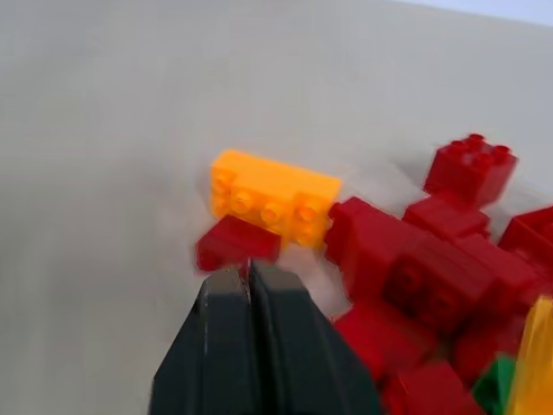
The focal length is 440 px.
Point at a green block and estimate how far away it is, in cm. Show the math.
Pixel: (494, 385)
Edge pixels: (485, 412), (499, 355)
Size in the image = √((499 - 485)² + (412 - 355)²) = 59 px
Actual size ≈ 1.7 cm
Depth = focal length · actual size / size in the image = 440 · 1.7 / 59 = 12.7 cm
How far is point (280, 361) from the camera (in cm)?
6.4
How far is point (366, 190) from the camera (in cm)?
24.9
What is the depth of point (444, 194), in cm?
21.3
